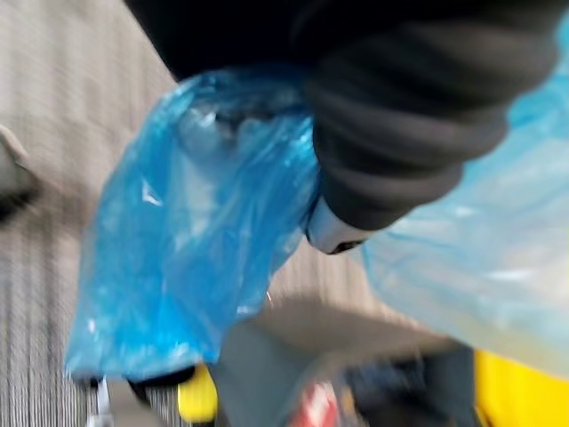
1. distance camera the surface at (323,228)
About 0.101 meters
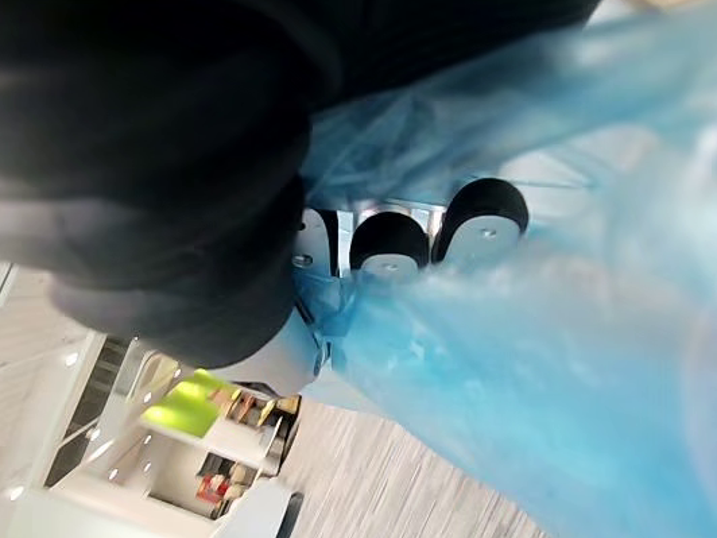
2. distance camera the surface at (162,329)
About 0.064 meters
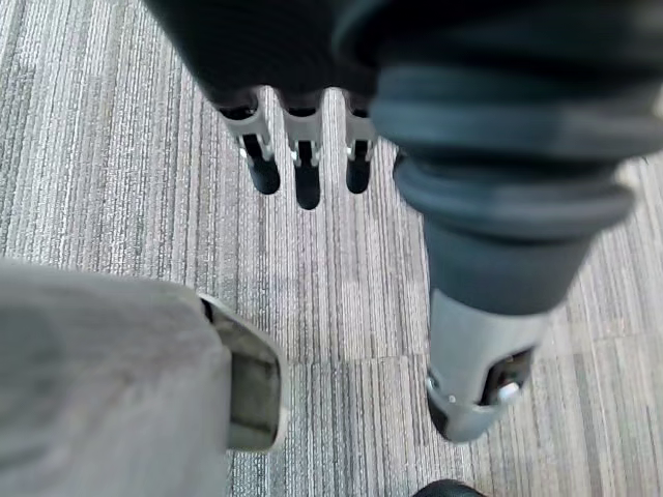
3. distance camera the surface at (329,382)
About 0.380 meters
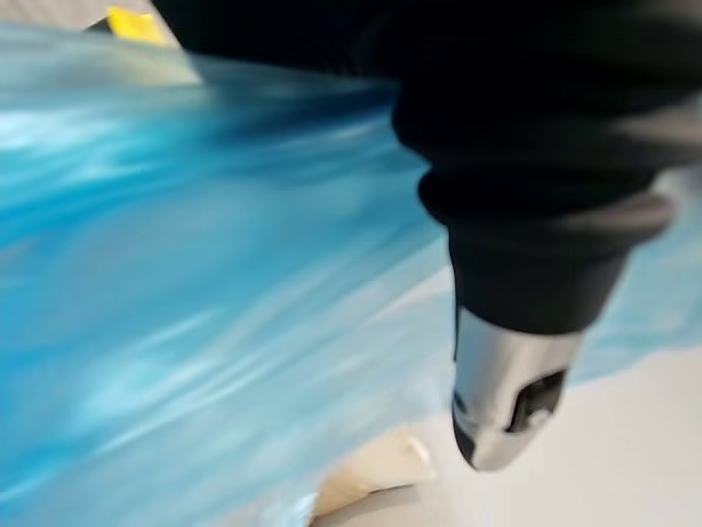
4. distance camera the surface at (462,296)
About 0.120 meters
